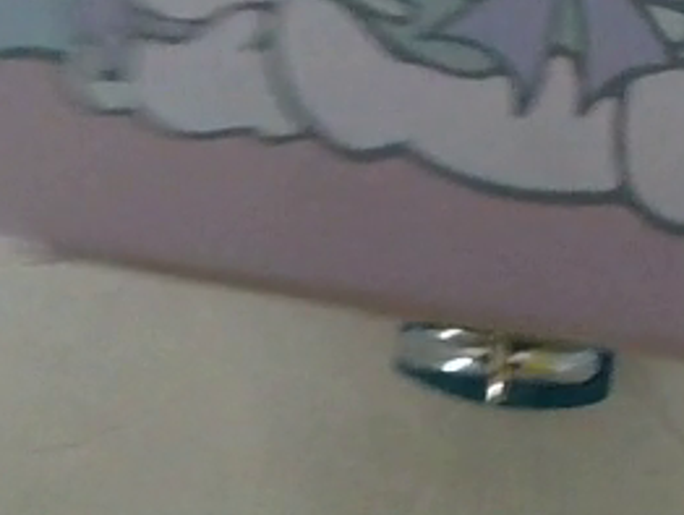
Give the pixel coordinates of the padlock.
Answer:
(505,362)

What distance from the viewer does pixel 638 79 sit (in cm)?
6.8

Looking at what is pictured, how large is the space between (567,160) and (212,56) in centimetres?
2.6

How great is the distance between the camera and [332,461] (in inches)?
5.76

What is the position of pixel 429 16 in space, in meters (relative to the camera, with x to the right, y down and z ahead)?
(0.006, -0.017, 0.071)

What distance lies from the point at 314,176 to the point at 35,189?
21mm

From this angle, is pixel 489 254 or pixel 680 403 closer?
pixel 489 254

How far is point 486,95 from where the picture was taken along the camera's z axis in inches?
2.75

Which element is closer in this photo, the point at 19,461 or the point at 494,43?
the point at 494,43

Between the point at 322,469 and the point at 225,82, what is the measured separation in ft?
0.276

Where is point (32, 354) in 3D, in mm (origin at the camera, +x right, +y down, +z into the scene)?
(-45, 14, 157)

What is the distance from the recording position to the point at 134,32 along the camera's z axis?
0.075 metres

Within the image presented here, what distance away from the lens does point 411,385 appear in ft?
0.474

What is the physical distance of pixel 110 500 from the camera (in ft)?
0.502

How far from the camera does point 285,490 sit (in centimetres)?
14.8

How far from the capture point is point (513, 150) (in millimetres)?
69

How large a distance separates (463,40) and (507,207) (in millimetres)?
12

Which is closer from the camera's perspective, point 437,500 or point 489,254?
point 489,254
